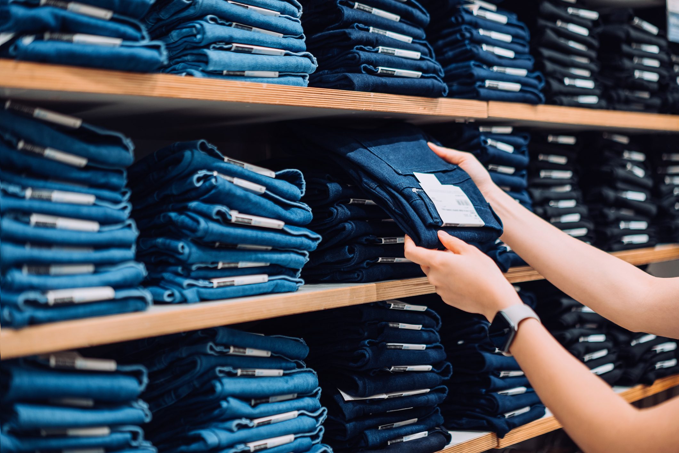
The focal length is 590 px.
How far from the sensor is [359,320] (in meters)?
1.31

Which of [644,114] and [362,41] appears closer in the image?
[362,41]

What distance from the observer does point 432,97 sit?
138 centimetres

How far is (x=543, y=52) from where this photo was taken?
174 centimetres

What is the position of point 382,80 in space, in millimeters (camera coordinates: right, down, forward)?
(93, -314, 1263)

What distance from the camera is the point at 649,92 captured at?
2.05 meters

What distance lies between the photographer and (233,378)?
1087mm

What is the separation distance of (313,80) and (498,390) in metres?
0.93

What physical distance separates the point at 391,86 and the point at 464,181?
278mm

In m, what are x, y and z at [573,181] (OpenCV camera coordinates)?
(0.75, -0.14, 1.87)

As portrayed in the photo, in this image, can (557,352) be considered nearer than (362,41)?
Yes

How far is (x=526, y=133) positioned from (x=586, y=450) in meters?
1.01

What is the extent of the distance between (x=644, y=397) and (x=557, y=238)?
973 millimetres

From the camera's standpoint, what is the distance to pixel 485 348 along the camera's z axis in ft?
5.12

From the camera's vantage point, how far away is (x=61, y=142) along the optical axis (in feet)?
2.84

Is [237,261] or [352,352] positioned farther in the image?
[352,352]

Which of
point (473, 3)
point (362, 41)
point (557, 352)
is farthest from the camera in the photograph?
point (473, 3)

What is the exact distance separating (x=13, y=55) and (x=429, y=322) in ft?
3.35

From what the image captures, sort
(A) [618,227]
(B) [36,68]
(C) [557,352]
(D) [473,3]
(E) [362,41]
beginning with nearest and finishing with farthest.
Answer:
(B) [36,68]
(C) [557,352]
(E) [362,41]
(D) [473,3]
(A) [618,227]

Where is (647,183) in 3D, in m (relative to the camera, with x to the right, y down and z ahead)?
(1.09, -0.15, 2.07)

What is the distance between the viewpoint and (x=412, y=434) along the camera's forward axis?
1.35 m

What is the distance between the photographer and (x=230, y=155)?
1539 mm

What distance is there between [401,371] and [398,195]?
0.43m
